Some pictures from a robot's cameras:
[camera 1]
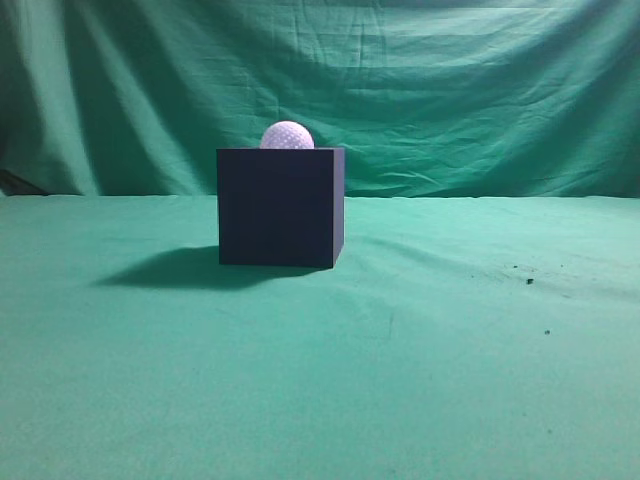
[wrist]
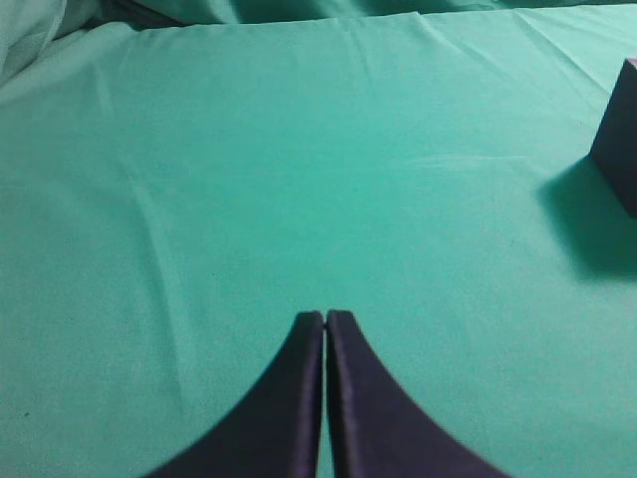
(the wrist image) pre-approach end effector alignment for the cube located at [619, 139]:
right 21 cm / up 0 cm
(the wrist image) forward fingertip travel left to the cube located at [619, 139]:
24 cm
